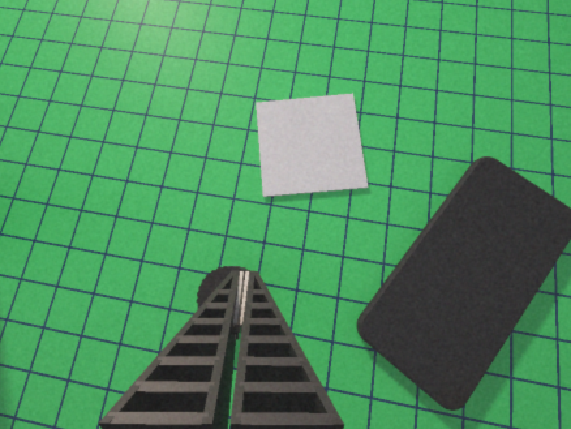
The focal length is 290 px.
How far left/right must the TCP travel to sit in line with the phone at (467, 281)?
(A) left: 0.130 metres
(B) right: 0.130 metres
B
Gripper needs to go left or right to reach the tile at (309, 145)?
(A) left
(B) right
B
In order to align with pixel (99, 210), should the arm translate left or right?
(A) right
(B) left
B
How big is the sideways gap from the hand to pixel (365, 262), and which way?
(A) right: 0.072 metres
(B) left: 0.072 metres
A
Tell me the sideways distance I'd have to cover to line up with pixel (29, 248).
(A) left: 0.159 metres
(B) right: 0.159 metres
A
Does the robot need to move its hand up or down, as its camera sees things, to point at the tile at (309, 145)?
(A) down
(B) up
B
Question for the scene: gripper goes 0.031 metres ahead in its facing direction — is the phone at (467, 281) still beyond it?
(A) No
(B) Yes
B
